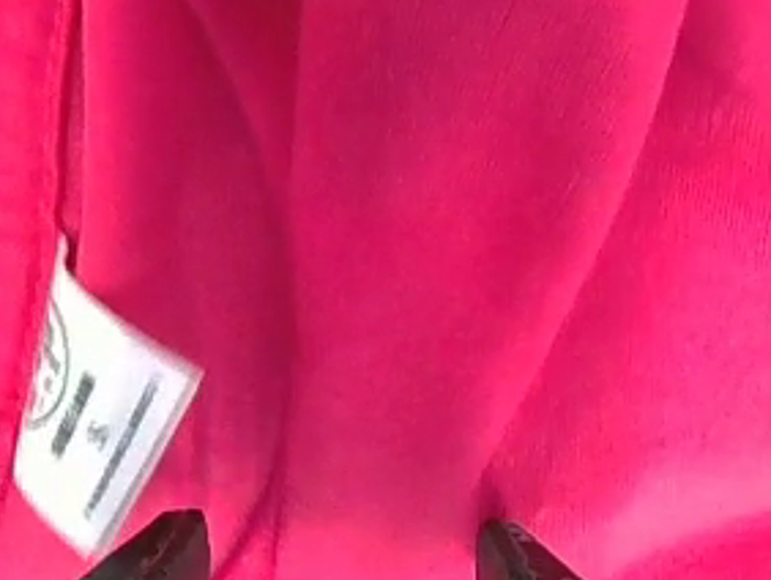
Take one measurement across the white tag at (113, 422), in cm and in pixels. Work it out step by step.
Physical size ≈ 2.0 cm
Edges: (34, 383), (164, 448)
Size in pixels = sqrt((164 - 34)^2 + (448 - 383)^2) = 145 px
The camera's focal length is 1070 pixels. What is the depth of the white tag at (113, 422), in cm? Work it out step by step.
Distance = focal length * physical size / size in pixels = 1070 * 2.0 / 145 = 14.8 cm
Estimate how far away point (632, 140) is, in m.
0.118
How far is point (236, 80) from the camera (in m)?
0.122
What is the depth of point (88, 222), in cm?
13.0
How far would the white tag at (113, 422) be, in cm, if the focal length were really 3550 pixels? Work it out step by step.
Distance = focal length * physical size / size in pixels = 3550 * 2.0 / 145 = 49.0 cm
